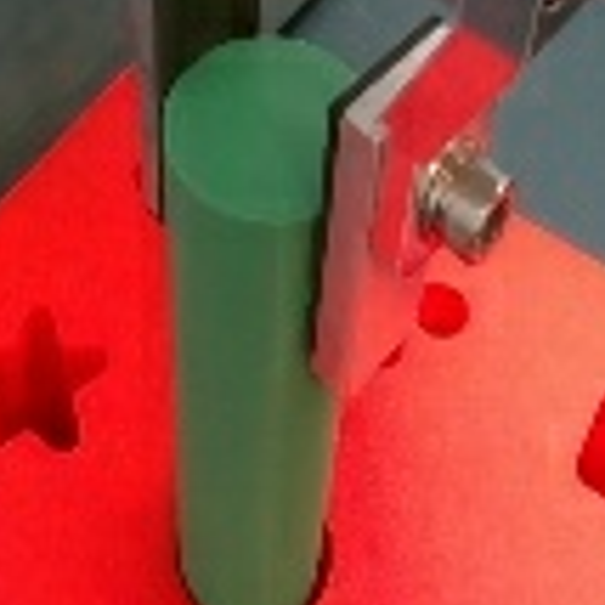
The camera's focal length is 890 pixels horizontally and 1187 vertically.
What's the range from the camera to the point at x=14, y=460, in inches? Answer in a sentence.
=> The point at x=14, y=460 appears at a camera distance of 8.1 inches.
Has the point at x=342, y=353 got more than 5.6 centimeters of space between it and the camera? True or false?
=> true
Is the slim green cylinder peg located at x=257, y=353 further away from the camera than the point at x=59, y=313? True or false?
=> false
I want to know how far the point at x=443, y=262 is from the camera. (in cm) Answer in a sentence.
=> Along the camera's viewing axis, the point at x=443, y=262 is 25.1 centimeters out.
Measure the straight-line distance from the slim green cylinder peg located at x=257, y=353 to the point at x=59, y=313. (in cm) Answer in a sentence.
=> In the real scene, the slim green cylinder peg located at x=257, y=353 and the point at x=59, y=313 are separated by 10.9 centimeters, point to point.
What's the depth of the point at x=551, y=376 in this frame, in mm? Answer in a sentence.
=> Relative to the camera, the point at x=551, y=376 sits at a depth of 234 millimeters.
